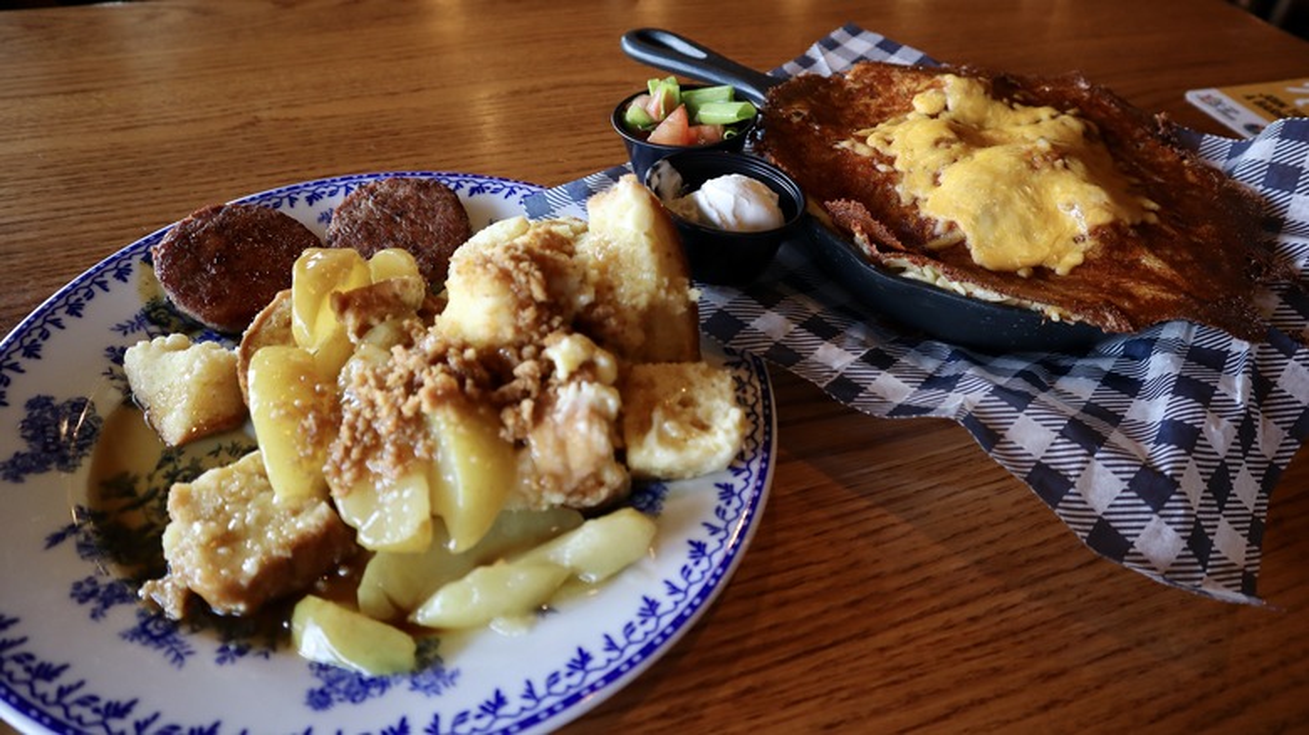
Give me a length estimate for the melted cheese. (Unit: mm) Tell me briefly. 118 mm or so.
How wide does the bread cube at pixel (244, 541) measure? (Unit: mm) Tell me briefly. roughly 51 mm
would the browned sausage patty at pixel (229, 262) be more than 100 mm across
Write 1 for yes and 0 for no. 0
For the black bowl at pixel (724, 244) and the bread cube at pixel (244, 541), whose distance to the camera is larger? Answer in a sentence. The black bowl lies farther out.
